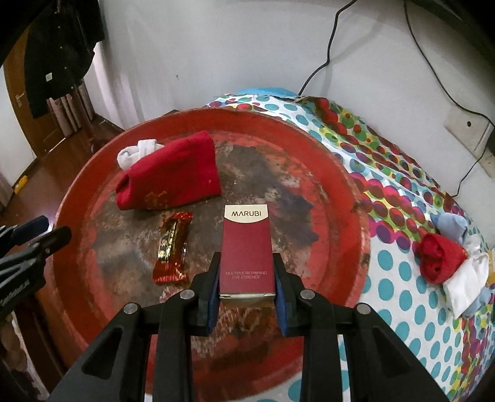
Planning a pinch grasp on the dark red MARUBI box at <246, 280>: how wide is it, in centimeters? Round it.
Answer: Maybe 3 centimeters.
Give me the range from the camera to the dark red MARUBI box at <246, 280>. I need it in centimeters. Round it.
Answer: Depth: 9 centimeters.
